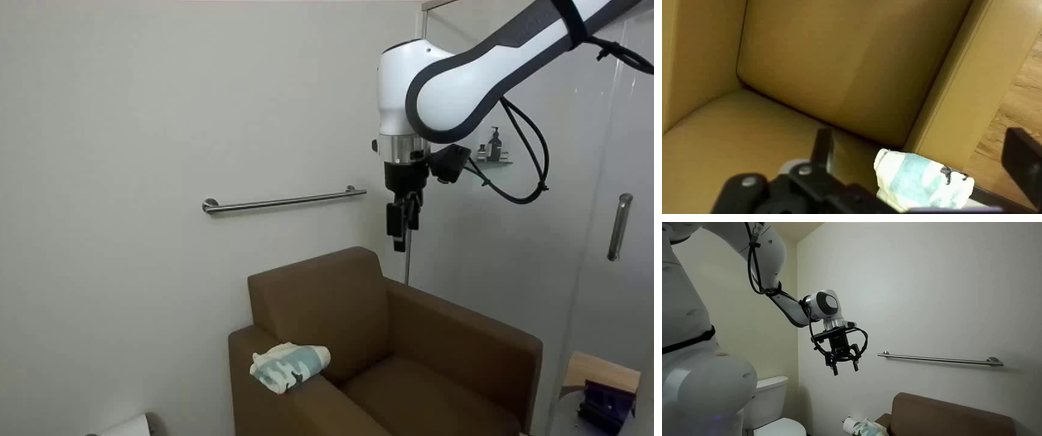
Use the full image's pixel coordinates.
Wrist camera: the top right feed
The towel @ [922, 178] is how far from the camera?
58.9 centimeters
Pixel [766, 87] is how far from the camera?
94.4 centimeters
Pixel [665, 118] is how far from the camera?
72.5 centimeters
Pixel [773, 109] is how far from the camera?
94.4 centimeters
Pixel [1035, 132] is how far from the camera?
121.0 centimeters
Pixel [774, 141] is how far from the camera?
81.8 centimeters
